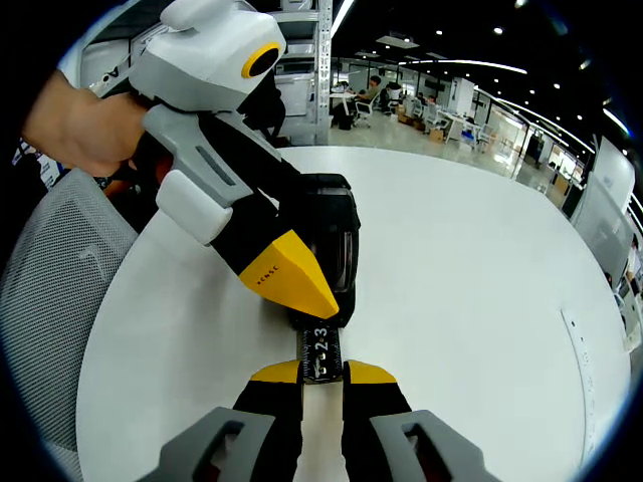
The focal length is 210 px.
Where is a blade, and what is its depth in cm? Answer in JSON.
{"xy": [319, 351], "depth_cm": 11.6}
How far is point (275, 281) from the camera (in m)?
0.099
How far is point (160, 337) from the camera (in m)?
0.133
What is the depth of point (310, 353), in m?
0.114
